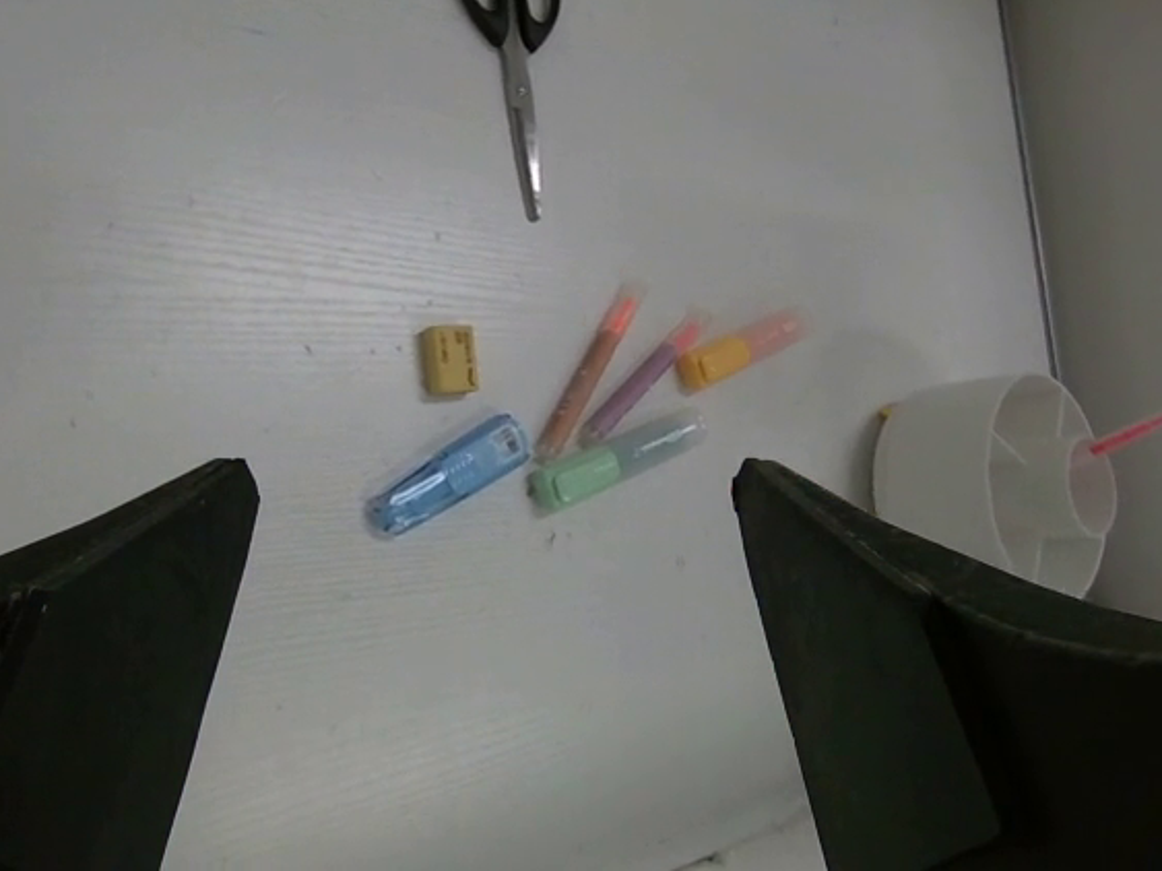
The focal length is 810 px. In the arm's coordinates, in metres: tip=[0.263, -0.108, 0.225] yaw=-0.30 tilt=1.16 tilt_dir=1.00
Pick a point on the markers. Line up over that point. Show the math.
Markers: pixel (448, 475)
Going straight down, the gripper lands at: (234, 516)
Error right in the picture ~ 0.091 m
Error up in the picture ~ 0.020 m
Picture right, in the arm's axes = (cos(yaw), sin(yaw)) = (cos(-0.30), sin(-0.30)) = (0.955, -0.296)
Picture up, in the arm's axes = (-sin(yaw), cos(yaw)) = (0.296, 0.955)
Move = error right * picture right + error up * picture up = 0.091 * (0.955, -0.296) + 0.020 * (0.296, 0.955) = (0.093, -0.008) m
Goal = tip + move = (0.263, -0.108) + (0.093, -0.008) = (0.356, -0.116) m
Length of the move = sqrt(0.093**2 + (-0.008)**2) = 0.093 m
Lined up already (within 0.02 m)? 0.093 >= 0.02, so no
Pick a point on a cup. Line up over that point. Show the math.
Cup: pixel (975, 479)
Going straight down, the gripper lands at: (234, 516)
Error right in the picture ~ 0.403 m
Error up in the picture ~ 0.024 m
Picture right, in the arm's axes = (cos(yaw), sin(yaw)) = (cos(-0.30), sin(-0.30)) = (0.955, -0.296)
Picture up, in the arm's axes = (-sin(yaw), cos(yaw)) = (0.296, 0.955)
Move = error right * picture right + error up * picture up = 0.403 * (0.955, -0.296) + 0.024 * (0.296, 0.955) = (0.392, -0.096) m
Goal = tip + move = (0.263, -0.108) + (0.392, -0.096) = (0.655, -0.204) m
Length of the move = sqrt(0.392**2 + (-0.096)**2) = 0.404 m
Lined up already (within 0.02 m)? 0.404 >= 0.02, so no
